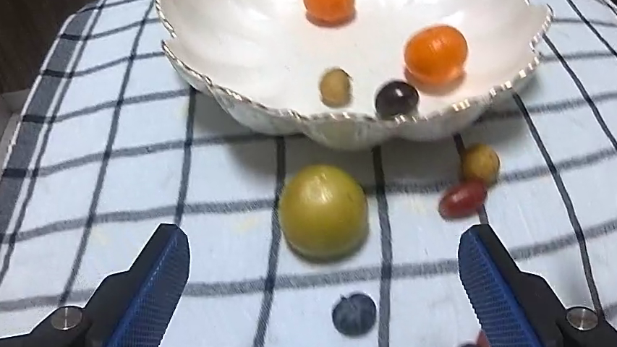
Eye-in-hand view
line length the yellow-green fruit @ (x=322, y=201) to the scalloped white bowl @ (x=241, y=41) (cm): 18.8
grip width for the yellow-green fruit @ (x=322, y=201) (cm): 4.5
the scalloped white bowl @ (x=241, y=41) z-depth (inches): 14.1
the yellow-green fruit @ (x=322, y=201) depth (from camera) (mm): 216
